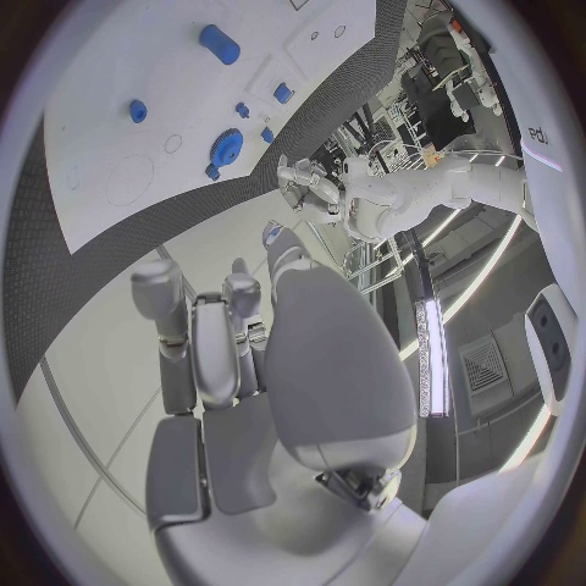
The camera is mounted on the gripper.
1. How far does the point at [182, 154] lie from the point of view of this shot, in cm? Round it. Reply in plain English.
The camera is separated from the point at [182, 154] by 17 cm.
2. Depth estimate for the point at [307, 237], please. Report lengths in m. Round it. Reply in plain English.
The distance from the camera to the point at [307, 237] is 1.37 m.
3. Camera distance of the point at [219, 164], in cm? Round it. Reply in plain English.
From the viewpoint of this photo, the point at [219, 164] is 23 cm away.
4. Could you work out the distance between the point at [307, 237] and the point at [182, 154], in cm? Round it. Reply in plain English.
Between the point at [307, 237] and the point at [182, 154], the distance is 127 cm.
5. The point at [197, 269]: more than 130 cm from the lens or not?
no
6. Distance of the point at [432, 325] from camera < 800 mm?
yes
